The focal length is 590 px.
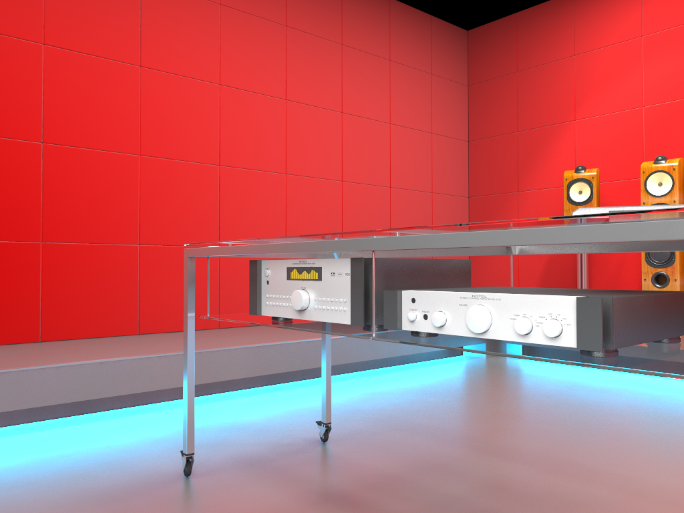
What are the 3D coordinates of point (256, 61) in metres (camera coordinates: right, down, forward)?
(-0.55, -1.26, 3.82)

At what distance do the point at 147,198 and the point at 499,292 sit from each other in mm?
2707

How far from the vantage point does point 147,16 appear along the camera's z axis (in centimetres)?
335

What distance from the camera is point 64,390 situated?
2275 mm

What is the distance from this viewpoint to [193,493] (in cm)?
162

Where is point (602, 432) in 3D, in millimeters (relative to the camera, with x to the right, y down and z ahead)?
(978, 660, 2222)

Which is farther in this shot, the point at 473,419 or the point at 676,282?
the point at 676,282

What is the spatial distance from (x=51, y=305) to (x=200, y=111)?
4.60 ft

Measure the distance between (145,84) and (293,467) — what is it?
7.90ft

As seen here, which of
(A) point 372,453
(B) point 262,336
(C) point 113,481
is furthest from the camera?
(B) point 262,336

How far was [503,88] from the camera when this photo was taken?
5020 mm

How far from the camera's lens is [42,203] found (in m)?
2.97

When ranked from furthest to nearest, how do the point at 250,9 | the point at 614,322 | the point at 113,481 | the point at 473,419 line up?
1. the point at 250,9
2. the point at 473,419
3. the point at 113,481
4. the point at 614,322

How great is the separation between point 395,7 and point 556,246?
3.82m

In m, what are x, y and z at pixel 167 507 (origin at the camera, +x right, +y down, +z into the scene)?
(-0.45, 0.65, 1.52)

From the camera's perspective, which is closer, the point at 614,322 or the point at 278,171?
the point at 614,322

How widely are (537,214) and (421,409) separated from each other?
2.70 meters

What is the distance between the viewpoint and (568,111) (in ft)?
15.0

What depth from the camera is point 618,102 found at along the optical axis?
429 centimetres

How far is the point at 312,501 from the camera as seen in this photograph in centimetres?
157

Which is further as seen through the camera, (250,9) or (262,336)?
(250,9)

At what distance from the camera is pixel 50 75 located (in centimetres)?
301

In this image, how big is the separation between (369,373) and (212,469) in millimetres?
1757
